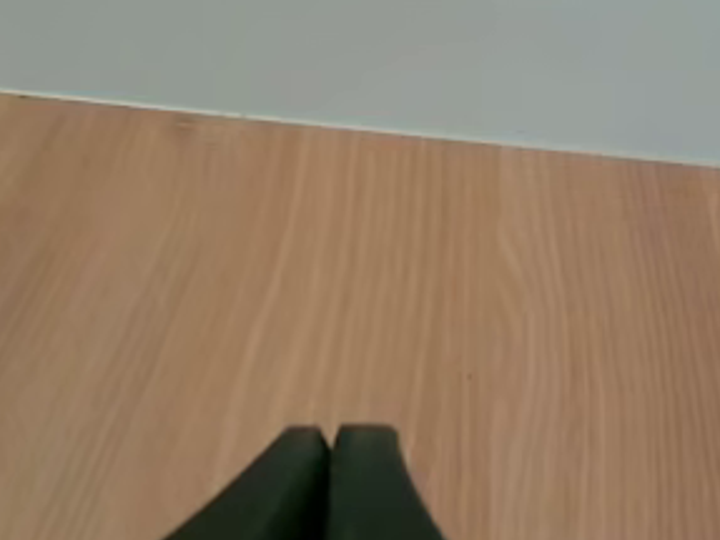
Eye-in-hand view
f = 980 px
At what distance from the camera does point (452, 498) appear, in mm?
275
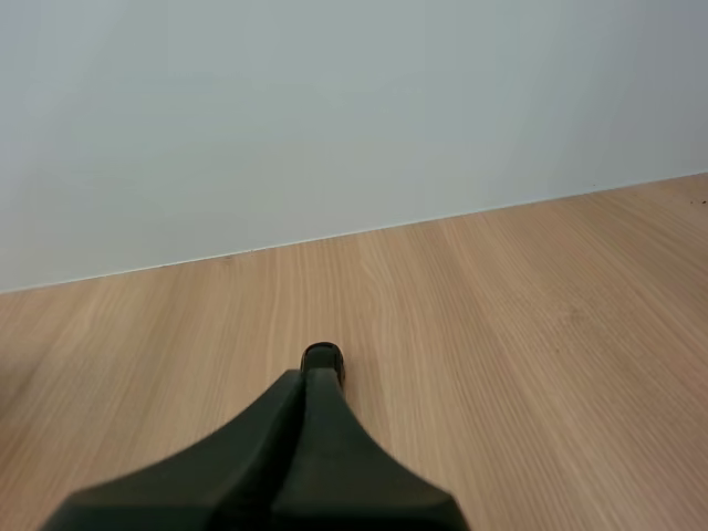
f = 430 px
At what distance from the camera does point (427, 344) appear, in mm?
297
